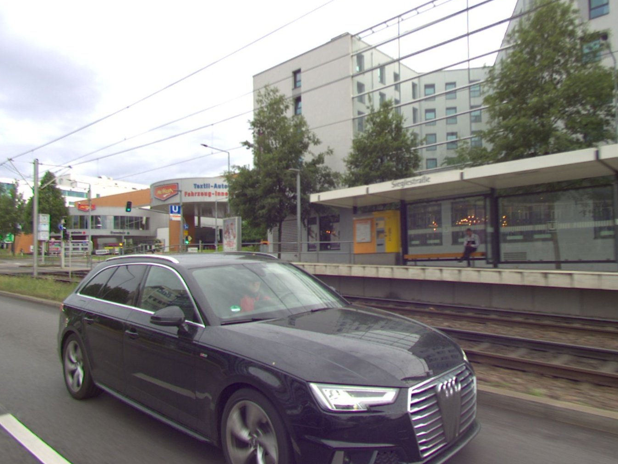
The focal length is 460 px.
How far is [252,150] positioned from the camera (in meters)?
44.1

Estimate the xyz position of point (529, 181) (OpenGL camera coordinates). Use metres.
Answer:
(6.65, 1.47, -13.39)

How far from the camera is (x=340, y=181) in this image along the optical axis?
134 feet

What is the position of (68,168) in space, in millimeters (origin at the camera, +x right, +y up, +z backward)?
(-16630, 4235, -32909)

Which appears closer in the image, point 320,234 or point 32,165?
point 32,165

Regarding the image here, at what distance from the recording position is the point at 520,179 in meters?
13.0

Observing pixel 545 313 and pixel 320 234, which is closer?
pixel 545 313

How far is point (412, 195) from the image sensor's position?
51.9ft

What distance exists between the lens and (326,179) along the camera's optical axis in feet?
135

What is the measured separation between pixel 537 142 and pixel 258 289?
2286 centimetres

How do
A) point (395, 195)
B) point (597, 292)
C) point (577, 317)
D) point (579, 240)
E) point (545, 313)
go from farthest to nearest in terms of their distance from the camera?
point (579, 240) > point (395, 195) > point (545, 313) > point (597, 292) > point (577, 317)

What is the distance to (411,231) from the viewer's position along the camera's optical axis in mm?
17005

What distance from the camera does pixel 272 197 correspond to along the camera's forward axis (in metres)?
36.8

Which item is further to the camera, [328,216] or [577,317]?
[328,216]

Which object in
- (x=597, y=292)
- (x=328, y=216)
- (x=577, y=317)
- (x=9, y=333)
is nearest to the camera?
(x=9, y=333)

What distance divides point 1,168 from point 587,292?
34.7 meters

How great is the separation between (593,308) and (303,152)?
3030cm

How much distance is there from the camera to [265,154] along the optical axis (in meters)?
40.8

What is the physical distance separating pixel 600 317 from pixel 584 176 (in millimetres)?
4070

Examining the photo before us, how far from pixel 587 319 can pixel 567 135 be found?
13.9 meters

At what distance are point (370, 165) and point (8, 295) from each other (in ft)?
75.0

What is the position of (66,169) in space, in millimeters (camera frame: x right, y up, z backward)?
(-16637, 4174, -32678)

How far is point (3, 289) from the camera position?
1643 cm
